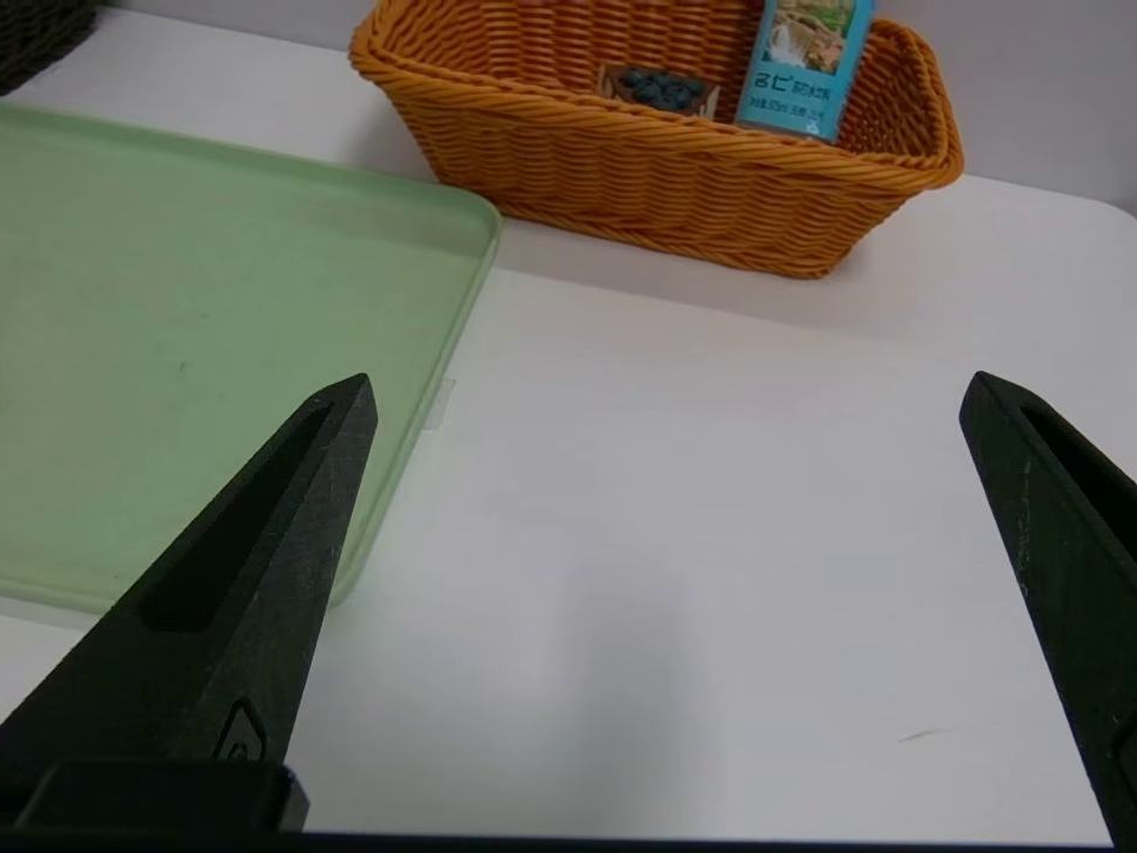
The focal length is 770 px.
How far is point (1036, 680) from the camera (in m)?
0.274
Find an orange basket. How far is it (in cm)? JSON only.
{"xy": [753, 199], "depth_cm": 37.1}
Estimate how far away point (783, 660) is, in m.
0.266
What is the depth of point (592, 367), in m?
0.355
